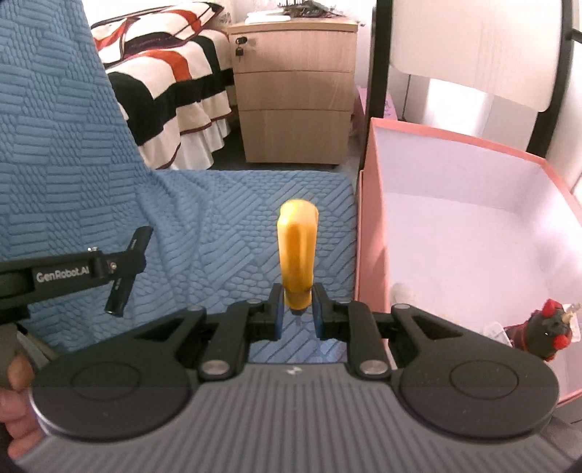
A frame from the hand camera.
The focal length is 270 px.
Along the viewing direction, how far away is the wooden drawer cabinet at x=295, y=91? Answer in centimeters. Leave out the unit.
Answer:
84.8
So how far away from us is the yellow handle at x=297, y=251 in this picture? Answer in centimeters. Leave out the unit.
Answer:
11.3
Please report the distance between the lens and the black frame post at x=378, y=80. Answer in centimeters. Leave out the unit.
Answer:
30.7
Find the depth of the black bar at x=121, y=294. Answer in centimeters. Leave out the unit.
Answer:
17.2
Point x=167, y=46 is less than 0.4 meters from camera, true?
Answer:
No.
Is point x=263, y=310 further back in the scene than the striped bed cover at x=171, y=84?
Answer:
No.
